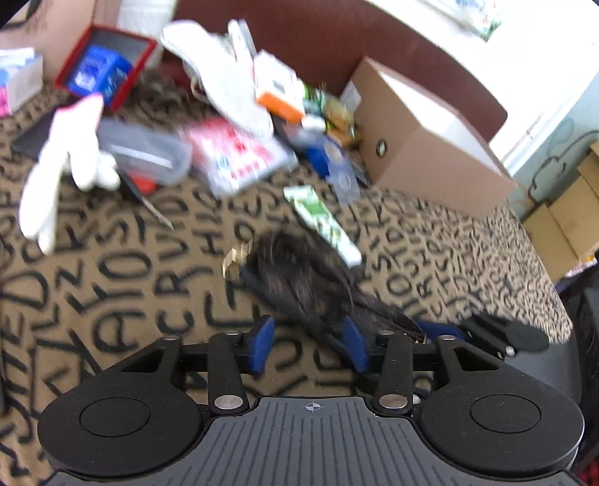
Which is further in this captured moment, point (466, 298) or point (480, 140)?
point (480, 140)

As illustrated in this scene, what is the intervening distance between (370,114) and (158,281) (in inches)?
15.59

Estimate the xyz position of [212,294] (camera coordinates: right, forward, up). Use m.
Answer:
(-0.070, 0.188, -0.029)

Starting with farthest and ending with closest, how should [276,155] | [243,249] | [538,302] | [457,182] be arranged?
[538,302]
[457,182]
[276,155]
[243,249]

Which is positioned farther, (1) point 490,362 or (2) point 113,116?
(2) point 113,116

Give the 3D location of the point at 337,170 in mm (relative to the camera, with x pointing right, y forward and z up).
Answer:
(32, 316, 97)

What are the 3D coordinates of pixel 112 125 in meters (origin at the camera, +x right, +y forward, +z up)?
(-0.190, 0.197, 0.123)

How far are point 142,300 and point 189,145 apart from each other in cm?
15.1

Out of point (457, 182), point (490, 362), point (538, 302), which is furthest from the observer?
point (538, 302)

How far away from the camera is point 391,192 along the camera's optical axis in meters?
0.400

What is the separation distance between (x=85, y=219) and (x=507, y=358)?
0.347 metres

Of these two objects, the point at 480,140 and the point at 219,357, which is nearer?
the point at 219,357

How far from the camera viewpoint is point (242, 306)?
0.635ft

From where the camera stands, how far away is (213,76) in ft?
0.851

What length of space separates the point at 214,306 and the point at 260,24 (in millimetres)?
475

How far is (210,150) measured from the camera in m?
0.239

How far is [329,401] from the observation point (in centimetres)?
6.2

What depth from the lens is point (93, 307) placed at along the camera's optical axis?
14.1 centimetres

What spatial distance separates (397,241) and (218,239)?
20.9cm

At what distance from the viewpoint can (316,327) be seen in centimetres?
18.3

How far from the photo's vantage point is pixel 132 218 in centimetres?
19.2

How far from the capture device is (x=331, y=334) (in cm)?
18.4

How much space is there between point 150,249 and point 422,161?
34.9 centimetres
